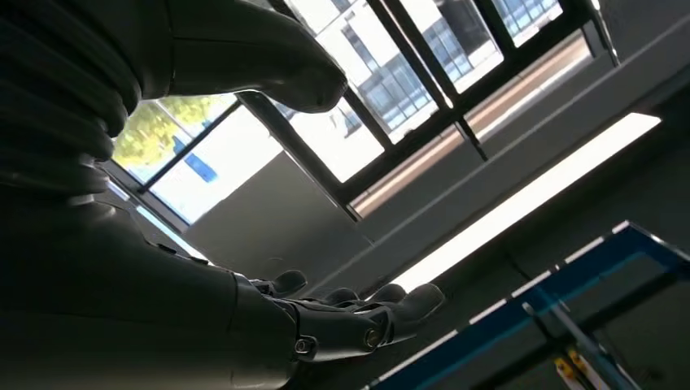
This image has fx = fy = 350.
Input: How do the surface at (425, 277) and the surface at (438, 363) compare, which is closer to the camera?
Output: the surface at (438, 363)
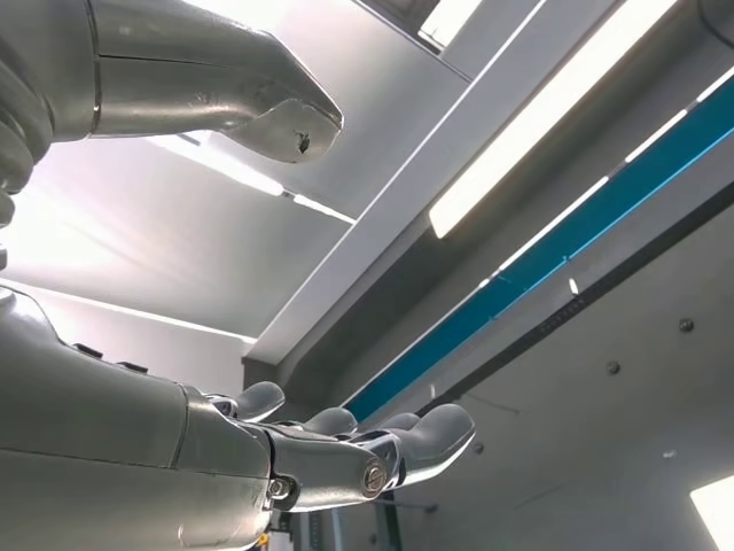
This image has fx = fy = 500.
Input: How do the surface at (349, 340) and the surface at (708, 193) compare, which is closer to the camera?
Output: the surface at (708, 193)
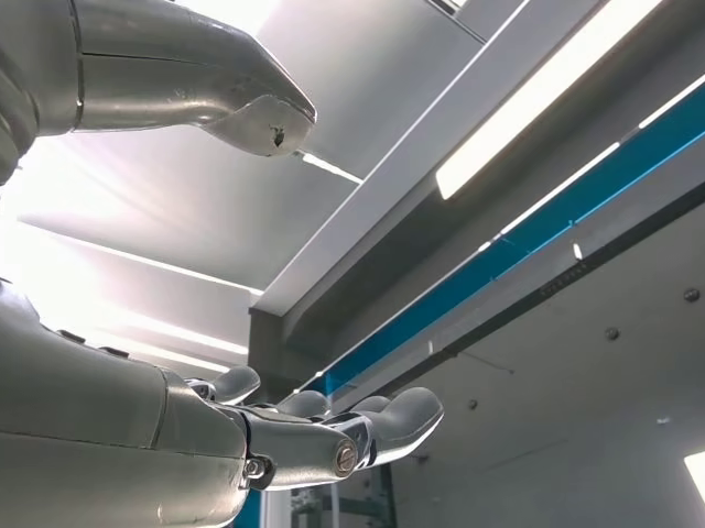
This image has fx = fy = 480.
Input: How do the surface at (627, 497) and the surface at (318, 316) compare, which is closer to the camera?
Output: the surface at (627, 497)
